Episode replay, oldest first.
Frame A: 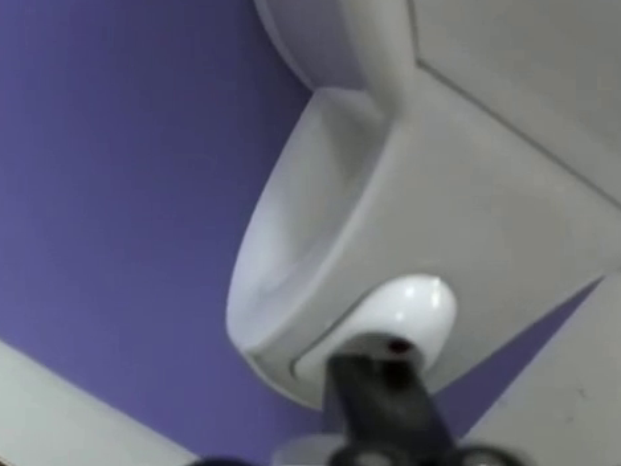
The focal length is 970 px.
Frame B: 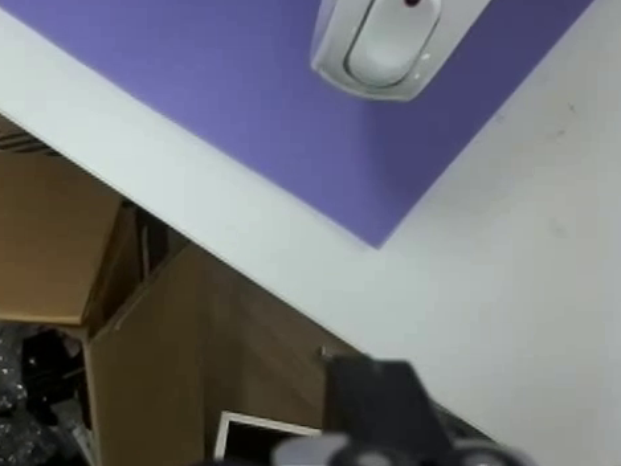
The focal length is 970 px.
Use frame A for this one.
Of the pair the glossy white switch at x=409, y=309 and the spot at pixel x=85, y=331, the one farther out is the spot at pixel x=85, y=331.
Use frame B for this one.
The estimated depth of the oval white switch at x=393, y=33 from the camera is ten inches.
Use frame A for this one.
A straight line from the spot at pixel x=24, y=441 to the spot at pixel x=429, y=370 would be nine inches long.
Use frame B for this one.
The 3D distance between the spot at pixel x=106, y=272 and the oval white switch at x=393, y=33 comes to twenty-five inches.
